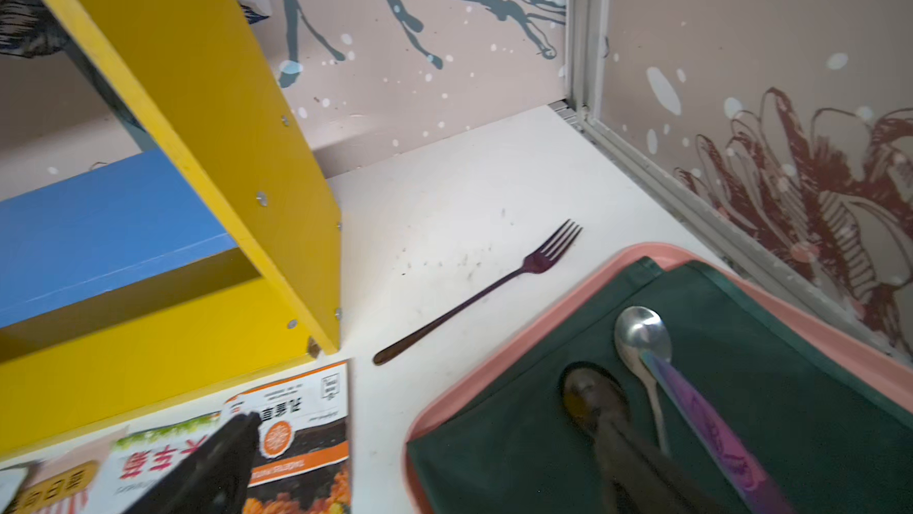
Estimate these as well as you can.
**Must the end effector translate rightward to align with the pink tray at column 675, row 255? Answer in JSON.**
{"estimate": true}

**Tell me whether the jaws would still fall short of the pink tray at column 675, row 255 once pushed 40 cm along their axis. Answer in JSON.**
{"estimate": false}

